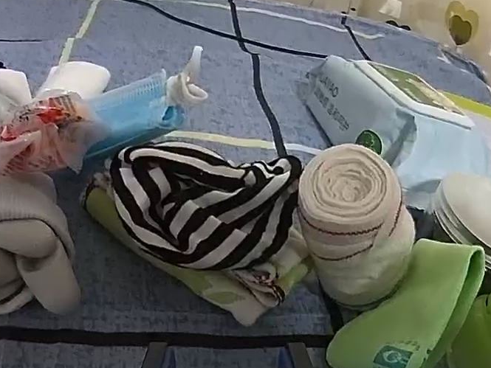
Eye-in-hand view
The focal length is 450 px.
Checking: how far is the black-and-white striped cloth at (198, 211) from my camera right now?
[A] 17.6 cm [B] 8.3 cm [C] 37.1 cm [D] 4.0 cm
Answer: A
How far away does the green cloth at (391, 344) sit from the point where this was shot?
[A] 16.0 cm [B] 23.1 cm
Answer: A
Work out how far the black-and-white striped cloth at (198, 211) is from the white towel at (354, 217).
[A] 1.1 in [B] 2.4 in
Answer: B
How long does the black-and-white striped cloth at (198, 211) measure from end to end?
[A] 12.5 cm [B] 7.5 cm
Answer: B
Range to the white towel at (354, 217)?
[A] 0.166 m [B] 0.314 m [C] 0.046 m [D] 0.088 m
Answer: A
